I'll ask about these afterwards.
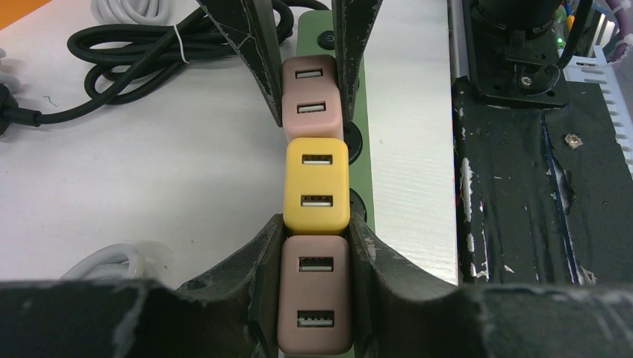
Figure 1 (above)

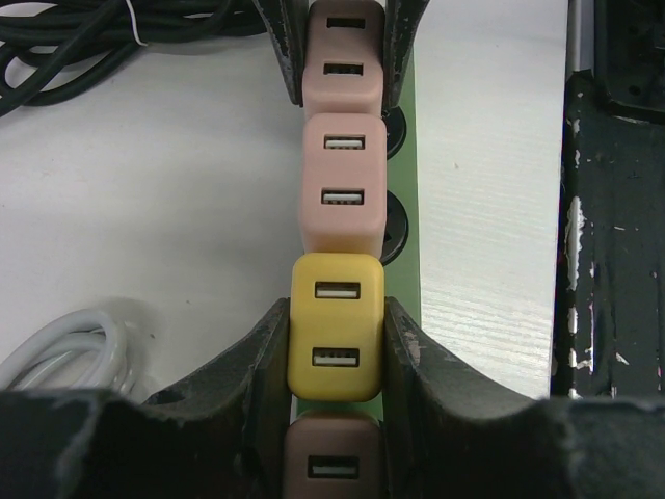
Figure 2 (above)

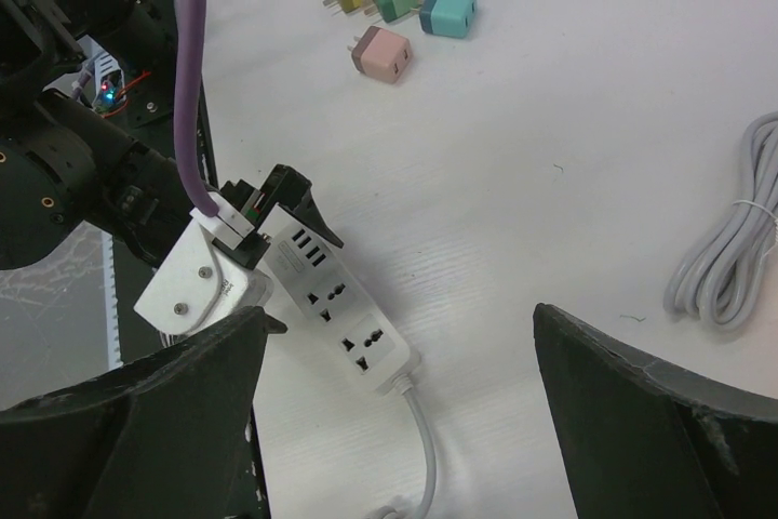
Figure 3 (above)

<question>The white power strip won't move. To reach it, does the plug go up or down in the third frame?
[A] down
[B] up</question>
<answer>[A]</answer>
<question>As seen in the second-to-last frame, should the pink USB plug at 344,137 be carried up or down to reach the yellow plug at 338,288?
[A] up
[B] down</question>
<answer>[B]</answer>
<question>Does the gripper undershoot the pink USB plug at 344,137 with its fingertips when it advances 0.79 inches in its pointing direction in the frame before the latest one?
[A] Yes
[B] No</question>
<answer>[A]</answer>
